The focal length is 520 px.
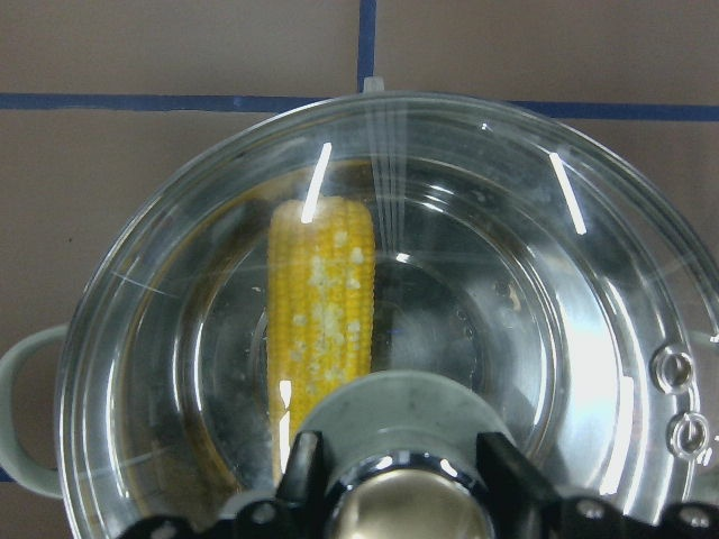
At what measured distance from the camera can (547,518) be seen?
0.107 metres

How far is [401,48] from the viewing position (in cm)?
32.1

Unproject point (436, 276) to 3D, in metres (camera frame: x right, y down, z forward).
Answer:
(0.035, 0.005, 0.261)

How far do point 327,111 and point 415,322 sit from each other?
0.404 ft

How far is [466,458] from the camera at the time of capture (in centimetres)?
14.0

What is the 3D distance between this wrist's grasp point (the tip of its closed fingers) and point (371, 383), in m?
0.028

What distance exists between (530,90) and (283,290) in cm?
20.5

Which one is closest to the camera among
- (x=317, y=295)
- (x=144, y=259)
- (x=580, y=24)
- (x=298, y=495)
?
(x=298, y=495)

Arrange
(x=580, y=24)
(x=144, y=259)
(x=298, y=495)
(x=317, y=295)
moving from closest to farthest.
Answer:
1. (x=298, y=495)
2. (x=144, y=259)
3. (x=317, y=295)
4. (x=580, y=24)

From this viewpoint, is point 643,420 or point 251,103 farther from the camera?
point 251,103

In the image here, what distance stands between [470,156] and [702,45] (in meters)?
0.224

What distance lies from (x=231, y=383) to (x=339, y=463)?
115mm

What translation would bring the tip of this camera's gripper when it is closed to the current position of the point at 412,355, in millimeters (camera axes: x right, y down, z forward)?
(14, -13, 112)

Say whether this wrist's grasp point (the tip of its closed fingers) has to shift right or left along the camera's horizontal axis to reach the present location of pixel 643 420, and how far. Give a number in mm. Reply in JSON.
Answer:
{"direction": "right", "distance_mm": 101}

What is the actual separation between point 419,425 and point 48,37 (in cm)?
33.3

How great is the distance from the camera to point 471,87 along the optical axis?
0.321m

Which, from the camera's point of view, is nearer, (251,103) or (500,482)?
(500,482)

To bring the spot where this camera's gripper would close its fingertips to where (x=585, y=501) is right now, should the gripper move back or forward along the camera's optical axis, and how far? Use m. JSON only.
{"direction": "back", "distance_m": 0.049}

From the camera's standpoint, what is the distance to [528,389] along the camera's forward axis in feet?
0.841

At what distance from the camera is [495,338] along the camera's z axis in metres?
0.263

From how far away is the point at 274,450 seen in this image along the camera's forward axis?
9.46 inches

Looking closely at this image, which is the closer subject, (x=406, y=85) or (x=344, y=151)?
(x=344, y=151)

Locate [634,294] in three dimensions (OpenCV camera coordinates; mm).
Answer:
(106, 11, 205)

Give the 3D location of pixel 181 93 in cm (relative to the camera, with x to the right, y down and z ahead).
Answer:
(-11.5, -10.7, 32.2)

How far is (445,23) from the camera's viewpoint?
1.050 ft

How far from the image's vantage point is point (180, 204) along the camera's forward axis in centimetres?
19.1

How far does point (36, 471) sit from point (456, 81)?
29.6 centimetres
